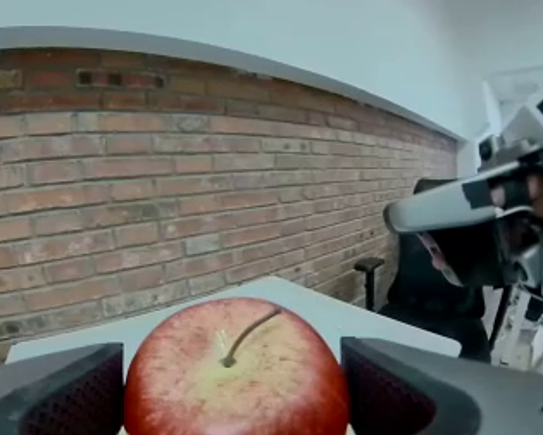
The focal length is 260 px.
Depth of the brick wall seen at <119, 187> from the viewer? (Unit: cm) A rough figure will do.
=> Maybe 56 cm.
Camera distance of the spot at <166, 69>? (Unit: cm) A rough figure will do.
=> Estimated at 61 cm.
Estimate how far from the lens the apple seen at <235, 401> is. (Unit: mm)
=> 66 mm.
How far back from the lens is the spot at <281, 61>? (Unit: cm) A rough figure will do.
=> Close to 70 cm.
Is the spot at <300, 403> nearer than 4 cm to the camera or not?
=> No.
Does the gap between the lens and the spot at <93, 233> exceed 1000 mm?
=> No.
